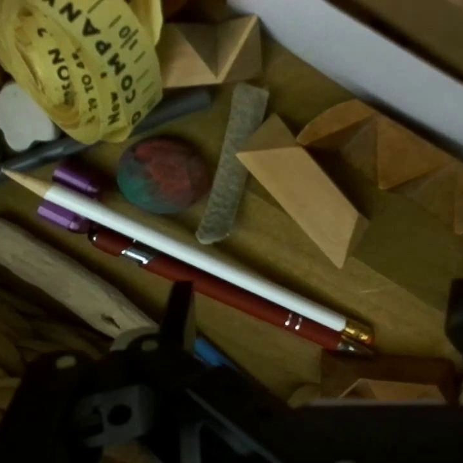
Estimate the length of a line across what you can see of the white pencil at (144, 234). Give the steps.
Real size ≈ 17.8 cm
Opposite edges: (4, 170), (373, 338)
Size in the image = √((373 - 4)² + (338 - 170)²) = 405 px
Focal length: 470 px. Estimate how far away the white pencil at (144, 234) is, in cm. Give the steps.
Distance from the camera = focal length · real size / size in the image = 470 · 17.8 / 405 = 20.7 cm
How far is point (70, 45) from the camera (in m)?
0.14
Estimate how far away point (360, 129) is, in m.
0.18
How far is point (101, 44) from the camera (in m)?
0.14
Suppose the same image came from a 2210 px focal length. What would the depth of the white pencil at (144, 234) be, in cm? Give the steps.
Distance from the camera = focal length · real size / size in the image = 2210 · 17.8 / 405 = 97.1 cm
